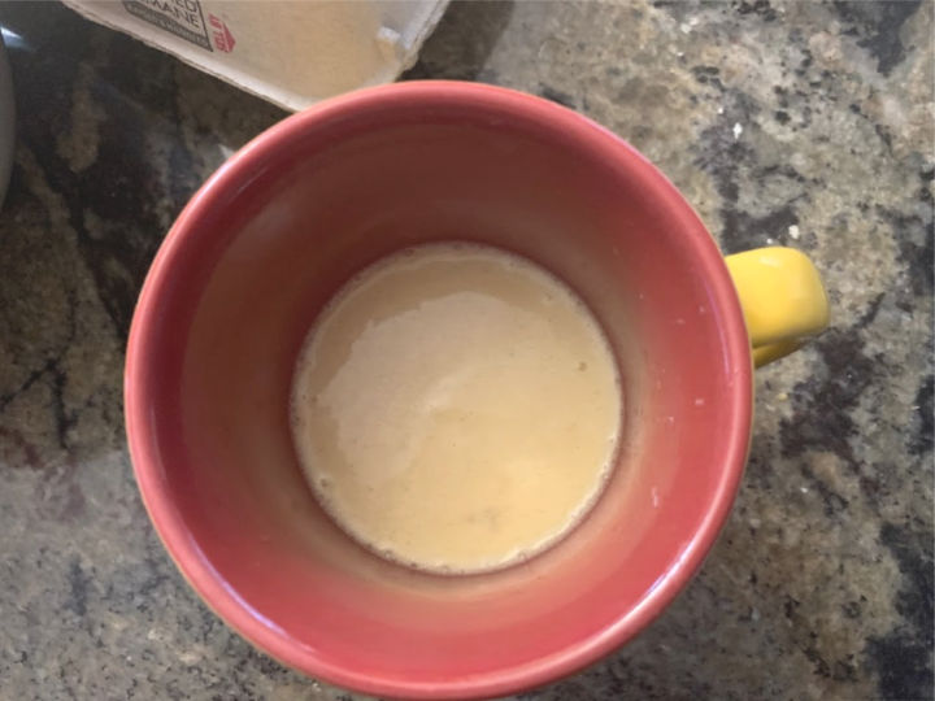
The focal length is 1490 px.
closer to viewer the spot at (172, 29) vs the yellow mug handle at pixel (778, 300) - The yellow mug handle at pixel (778, 300)
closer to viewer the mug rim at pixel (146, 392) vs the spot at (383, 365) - The mug rim at pixel (146, 392)
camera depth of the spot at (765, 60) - 302 millimeters
